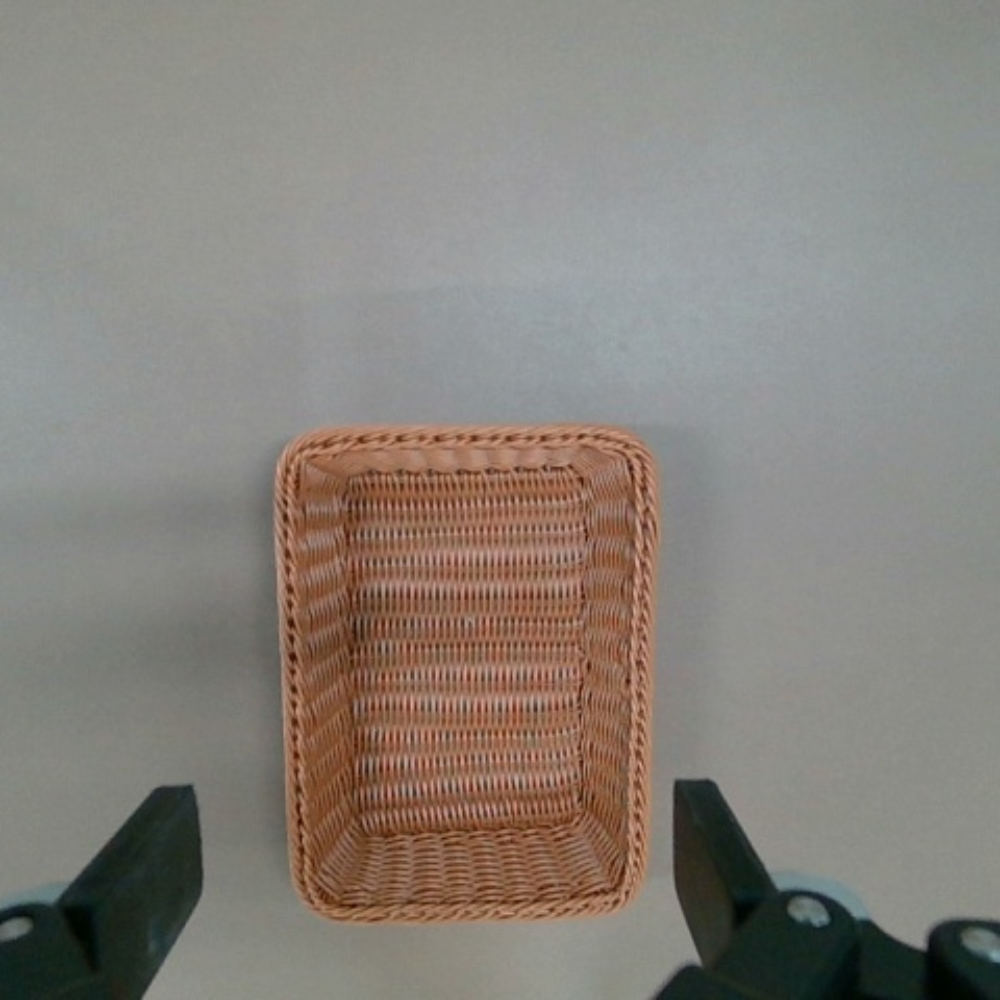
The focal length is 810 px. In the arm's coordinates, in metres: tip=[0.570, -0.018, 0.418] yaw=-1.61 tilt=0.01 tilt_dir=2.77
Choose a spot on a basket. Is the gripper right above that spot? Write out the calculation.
Basket: at (465, 567)
Where the gripper would land: (470, 519)
Error right in the picture ≈ -0.005 m
Error up in the picture ≈ -0.034 m
Picture right, in the arm's axes = (cos(yaw), sin(yaw)) = (cos(-1.61), sin(-1.61)) = (-0.039, -0.999)
Picture up, in the arm's axes = (-sin(yaw), cos(yaw)) = (0.999, -0.039)
Move = error right · picture right + error up · picture up = -0.005 · (-0.039, -0.999) + (-0.034) · (0.999, -0.039) = (-0.034, 0.006) m
Goal = tip + move = (0.570, -0.018) + (-0.034, 0.006) = (0.536, -0.012) m
Distance to move = √((-0.034)² + 0.006²) = 0.035 m
Lined up (within 0.02 m)? 0.035 ≥ 0.02, so no
